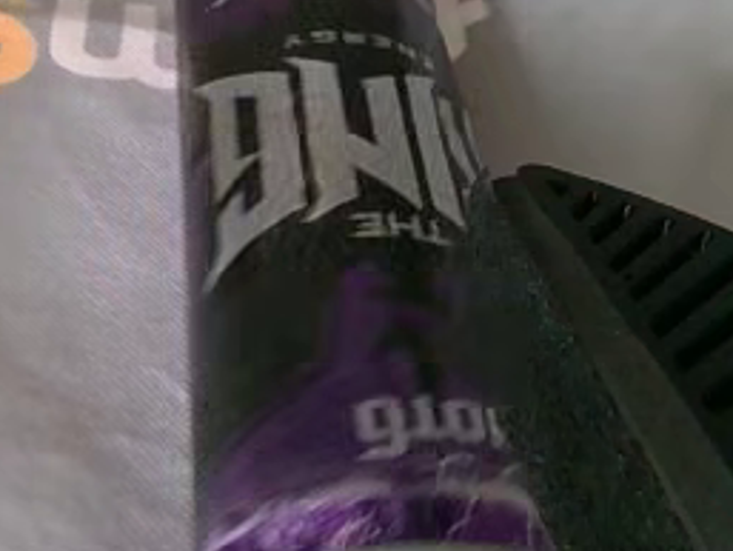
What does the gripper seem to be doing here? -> It seems to be reaching for or gripping a drink container.
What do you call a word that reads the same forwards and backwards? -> A palindrome
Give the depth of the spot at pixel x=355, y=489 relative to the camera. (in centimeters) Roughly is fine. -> Approximately 17 cm.
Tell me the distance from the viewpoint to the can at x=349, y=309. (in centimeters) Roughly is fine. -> It's about 18 cm away.
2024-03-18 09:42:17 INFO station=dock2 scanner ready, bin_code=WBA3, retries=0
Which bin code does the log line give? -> WBA3
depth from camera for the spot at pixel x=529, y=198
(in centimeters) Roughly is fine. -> It's roughly 11 cm from the lens.
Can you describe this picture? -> A close-up, blurry view of a black and purple energy drink can with silver lettering that appears upside down, lying on a pale surface next to a dark ridged gripper finger.
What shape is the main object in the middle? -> A cylinder
